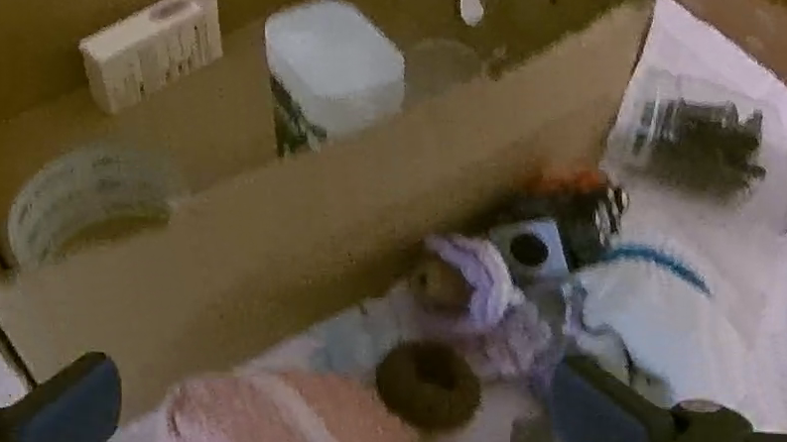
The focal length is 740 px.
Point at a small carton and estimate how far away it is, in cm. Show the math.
Pixel: (152, 47)
Opposite edges: (88, 82), (219, 17)
Size in the image = √((219 − 88)² + (82 − 17)²) = 146 px
True size ≈ 8.2 cm
Distance from the camera = focal length × true size ÷ size in the image = 740 × 8.2 ÷ 146 = 41.6 cm
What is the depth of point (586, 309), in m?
0.271
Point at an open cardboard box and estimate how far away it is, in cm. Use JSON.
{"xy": [325, 205], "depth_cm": 24.4}
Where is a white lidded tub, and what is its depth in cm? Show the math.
Pixel: (334, 68)
Opposite edges: (273, 88), (397, 46)
Size in the image = √((397 − 273)² + (88 − 46)²) = 131 px
True size ≈ 5.5 cm
Distance from the camera = focal length × true size ÷ size in the image = 740 × 5.5 ÷ 131 = 31.1 cm
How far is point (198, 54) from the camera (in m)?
0.412
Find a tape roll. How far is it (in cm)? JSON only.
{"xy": [90, 201], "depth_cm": 32.5}
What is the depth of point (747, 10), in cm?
48.8
